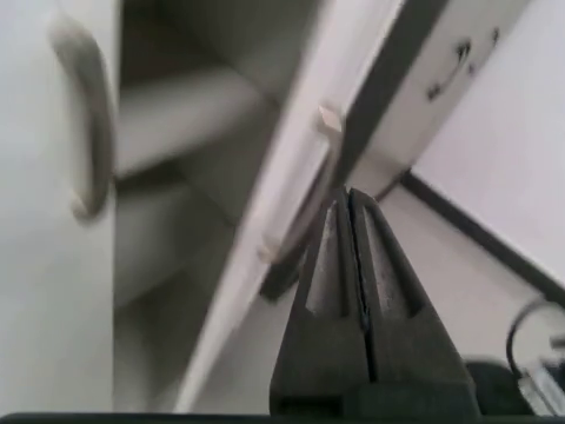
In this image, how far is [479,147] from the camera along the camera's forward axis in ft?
3.448

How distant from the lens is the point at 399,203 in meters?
1.277

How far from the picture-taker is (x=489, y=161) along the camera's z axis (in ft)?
3.455

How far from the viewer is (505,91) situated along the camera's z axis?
3.144 ft

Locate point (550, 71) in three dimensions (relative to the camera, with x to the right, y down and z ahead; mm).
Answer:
(696, -367, 941)

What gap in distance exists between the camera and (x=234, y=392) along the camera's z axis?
2.856 ft

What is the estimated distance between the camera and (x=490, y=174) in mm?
1072

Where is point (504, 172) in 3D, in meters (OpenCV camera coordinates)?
(0.640, -0.114, 1.058)

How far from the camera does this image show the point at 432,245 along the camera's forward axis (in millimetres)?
1187

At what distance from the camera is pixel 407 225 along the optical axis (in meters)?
1.264

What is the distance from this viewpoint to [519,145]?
1.011 metres
